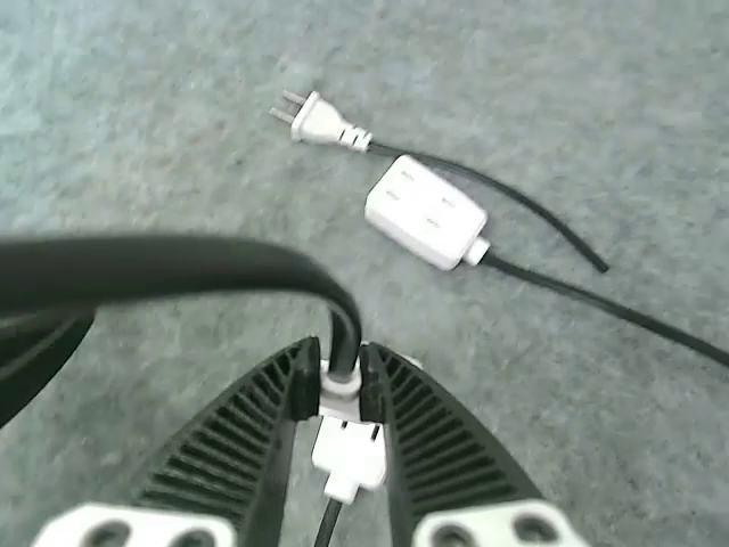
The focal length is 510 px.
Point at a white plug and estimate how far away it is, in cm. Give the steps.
Pixel: (414, 204)
Edges: (379, 181), (484, 254)
Apparent size = sqrt((484 - 379)^2 + (254 - 181)^2) = 128 px
Physical size: about 5.7 cm
Distance from the camera = focal length * physical size / apparent size = 510 * 5.7 / 128 = 22.7 cm
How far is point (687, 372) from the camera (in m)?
0.22
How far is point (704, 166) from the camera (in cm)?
25.2
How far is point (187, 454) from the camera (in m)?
0.09
